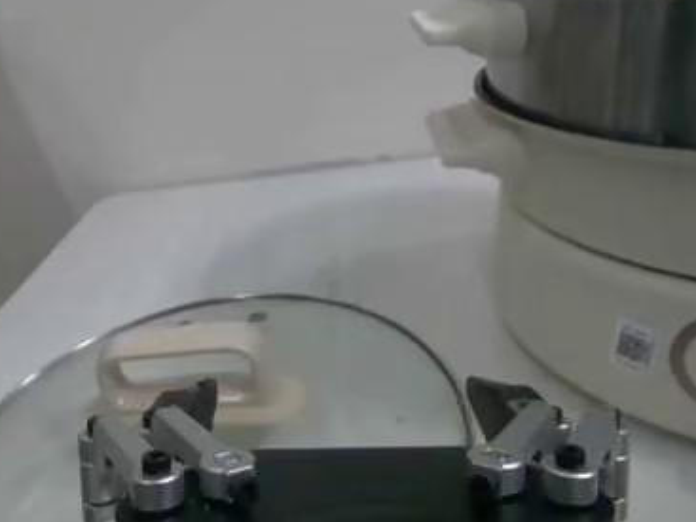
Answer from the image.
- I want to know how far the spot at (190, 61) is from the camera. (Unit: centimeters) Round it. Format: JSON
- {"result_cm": 65}
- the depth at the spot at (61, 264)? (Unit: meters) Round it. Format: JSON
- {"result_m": 0.57}
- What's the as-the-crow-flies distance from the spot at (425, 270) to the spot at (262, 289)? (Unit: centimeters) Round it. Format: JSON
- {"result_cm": 13}
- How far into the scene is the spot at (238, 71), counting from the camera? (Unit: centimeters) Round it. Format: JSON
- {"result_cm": 66}
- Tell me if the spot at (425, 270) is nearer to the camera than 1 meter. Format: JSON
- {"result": true}
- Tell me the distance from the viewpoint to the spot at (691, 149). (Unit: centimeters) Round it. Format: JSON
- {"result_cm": 24}
